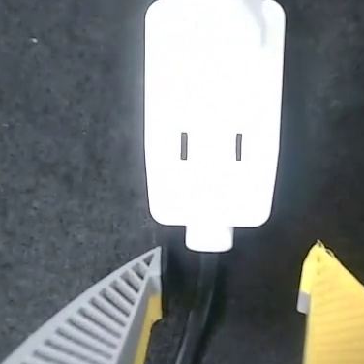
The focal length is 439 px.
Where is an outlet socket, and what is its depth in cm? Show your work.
Pixel: (212, 112)
Endpoints: (144, 109), (281, 109)
Span in pixels = 281 - 144 = 137 px
True span ≈ 2.8 cm
Distance = focal length × true span / span in pixels = 439 × 2.8 / 137 = 9.0 cm
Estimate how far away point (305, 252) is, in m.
0.12
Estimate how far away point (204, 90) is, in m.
0.09
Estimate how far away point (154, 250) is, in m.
0.12
